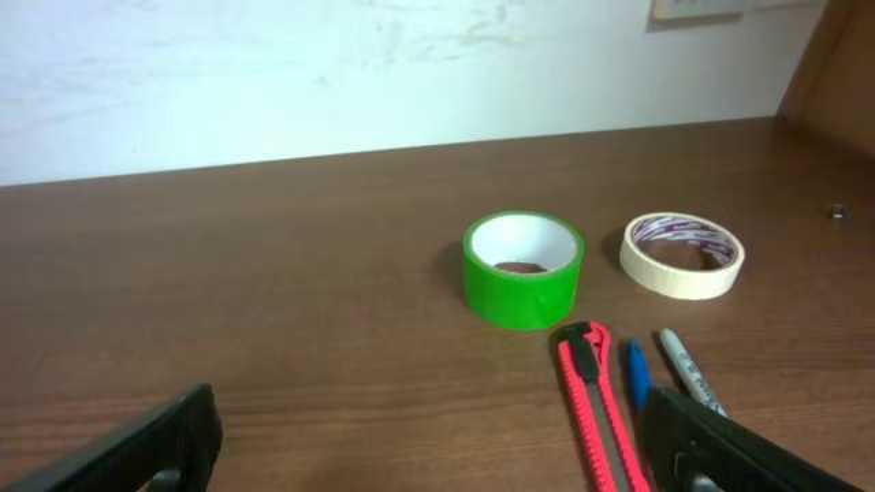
- Which border of the image, left or right, is farther from the red utility knife seen at 584,336?
- Left.
- If this photo were flipped vertically, would the red utility knife seen at 584,336 appear on the right or left side of the gripper?
- Right.
- After exchanging the two side halves of this picture, would the right half contain the blue pen seen at 639,375?
- No.
- Should a rope on the blue pen seen at 639,375 be pulled rightwards to centre it in the frame?
- No.
